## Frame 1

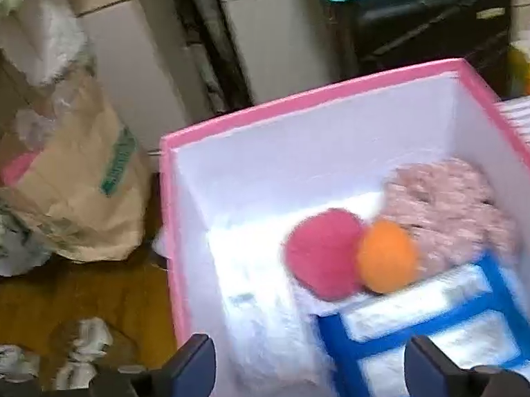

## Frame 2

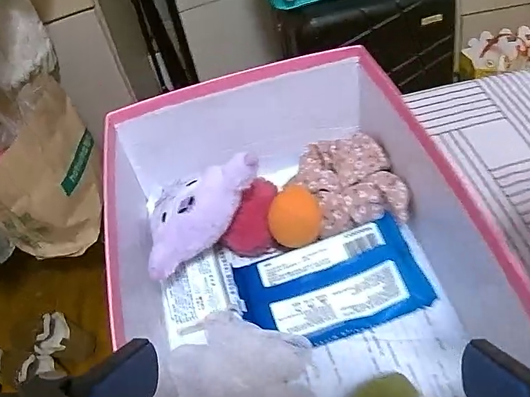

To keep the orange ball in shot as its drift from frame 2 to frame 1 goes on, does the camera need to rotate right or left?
right
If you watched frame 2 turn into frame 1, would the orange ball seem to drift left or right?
right
